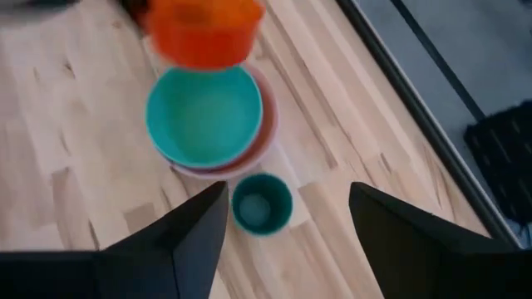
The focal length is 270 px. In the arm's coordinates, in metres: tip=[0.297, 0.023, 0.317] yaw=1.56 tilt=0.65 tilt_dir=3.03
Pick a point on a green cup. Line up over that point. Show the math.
Green cup: pixel (261, 204)
Where the gripper would land: (256, 220)
Gap right in the image ≈ 0.007 m
Gap up in the image ≈ 0.023 m
Image right, in the arm's axes = (cos(yaw), sin(yaw)) = (cos(1.56), sin(1.56)) = (0.011, 1.000)
Image up, in the arm's axes = (-sin(yaw), cos(yaw)) = (-1.000, 0.011)
Move = gap right × image right + gap up × image up = 0.007 × (0.011, 1.000) + 0.023 × (-1.000, 0.011) = (-0.023, 0.007) m
Target = tip + move = (0.297, 0.023) + (-0.023, 0.007) = (0.274, 0.030) m
Length of the move = √((-0.023)² + 0.007²) = 0.024 m
Lined up before the move (within 0.02 m)? 0.024 ≥ 0.02, so no
